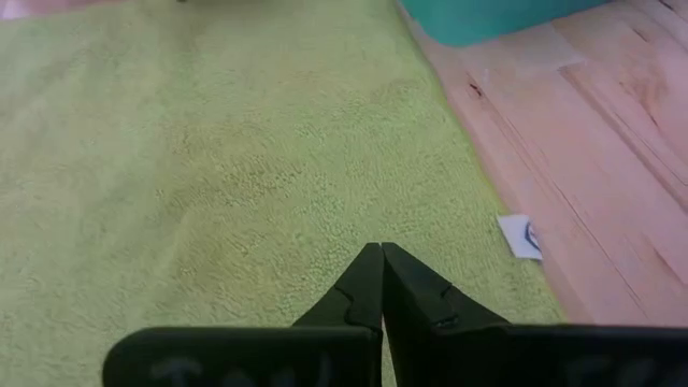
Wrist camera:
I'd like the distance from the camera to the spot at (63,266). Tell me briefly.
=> Relative to the camera, the spot at (63,266) sits at a depth of 16 cm.
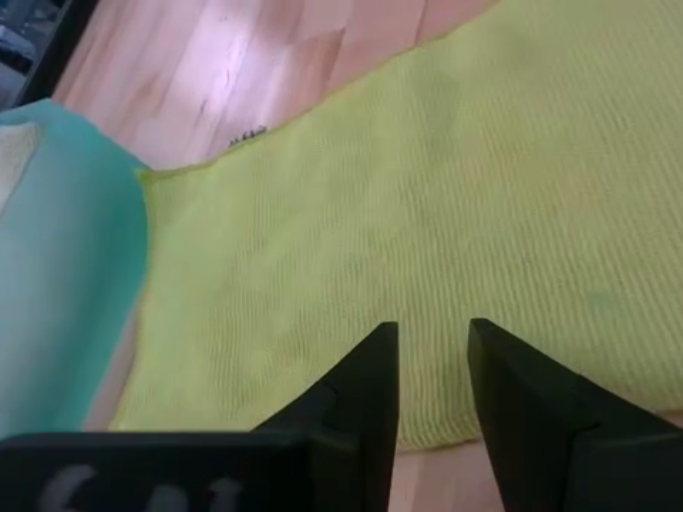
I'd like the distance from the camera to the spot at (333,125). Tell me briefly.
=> Relative to the camera, the spot at (333,125) sits at a depth of 20 cm.
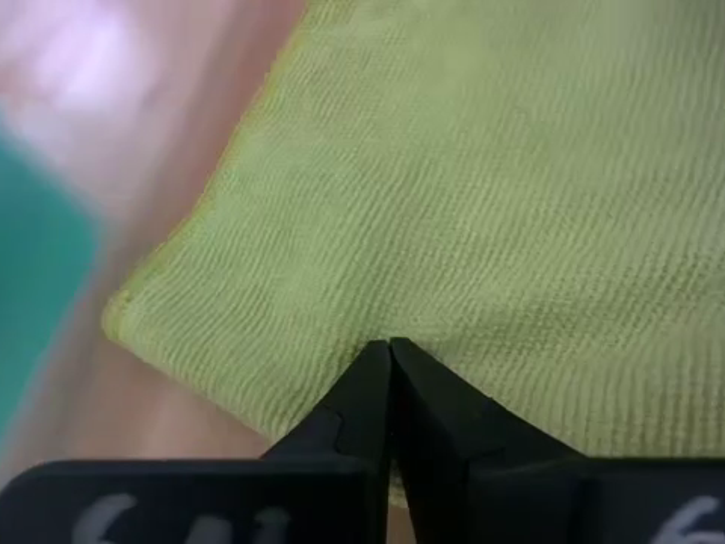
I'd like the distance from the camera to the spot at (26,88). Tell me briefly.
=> Relative to the camera, the spot at (26,88) sits at a depth of 18 cm.
